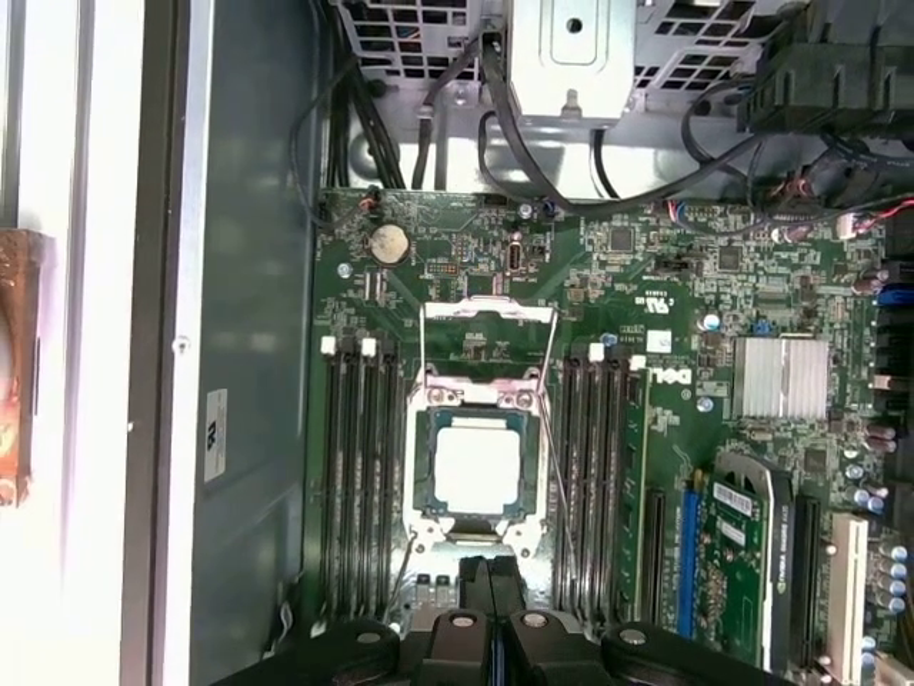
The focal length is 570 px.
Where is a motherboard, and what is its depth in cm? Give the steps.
Position in the image: (630, 285)
Opposite edges: (307, 423), (893, 449)
Apparent size = √((893 - 307)² + (449 - 423)²) = 587 px
True size ≈ 31.1 cm
Depth = focal length × true size / apparent size = 570 × 31.1 / 587 = 30.2 cm
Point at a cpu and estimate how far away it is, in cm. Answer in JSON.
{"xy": [474, 469], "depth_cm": 29.5}
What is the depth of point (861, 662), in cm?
29.1
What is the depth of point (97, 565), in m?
0.327
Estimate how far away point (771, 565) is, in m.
0.233
